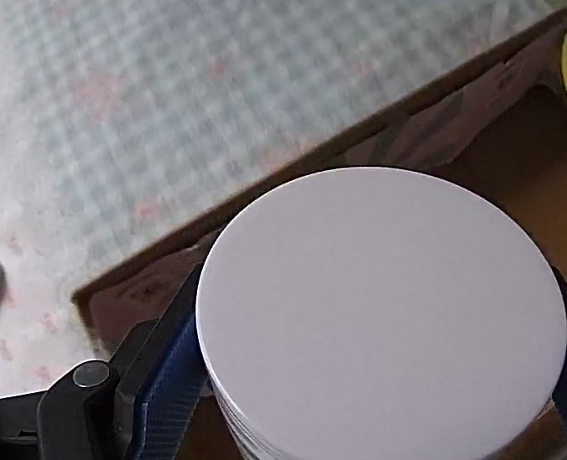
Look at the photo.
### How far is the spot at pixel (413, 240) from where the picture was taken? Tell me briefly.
Roughly 95 mm.

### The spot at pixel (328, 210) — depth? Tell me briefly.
99 mm, roughly.

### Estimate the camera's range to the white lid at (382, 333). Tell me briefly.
Estimated at 83 mm.

